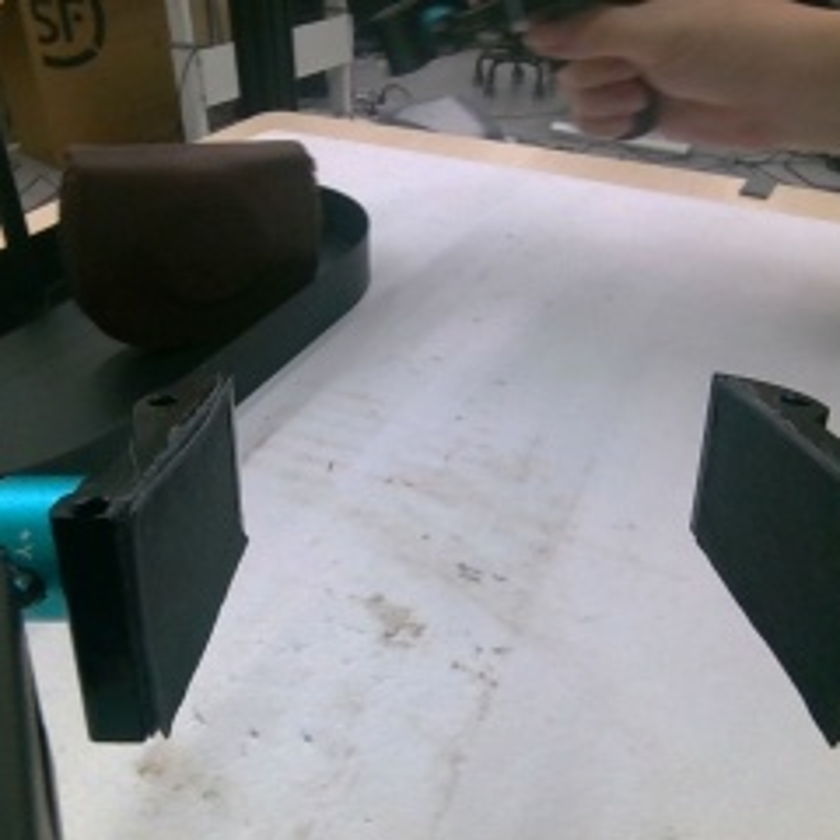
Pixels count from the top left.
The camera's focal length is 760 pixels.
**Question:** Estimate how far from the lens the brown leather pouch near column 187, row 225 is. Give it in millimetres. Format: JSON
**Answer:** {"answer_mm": 316}

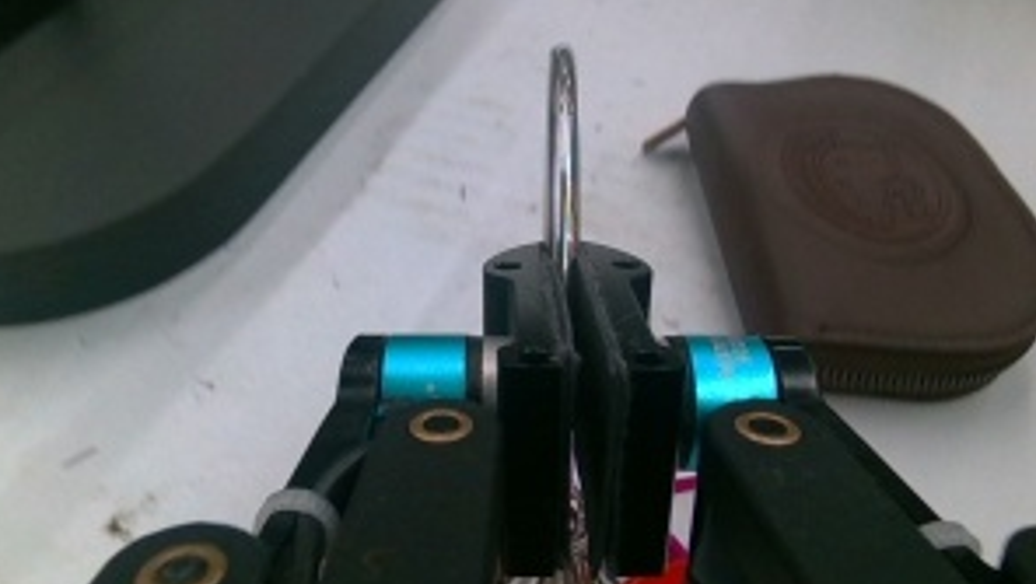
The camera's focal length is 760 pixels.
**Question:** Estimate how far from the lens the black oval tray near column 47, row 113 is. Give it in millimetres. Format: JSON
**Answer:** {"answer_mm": 262}

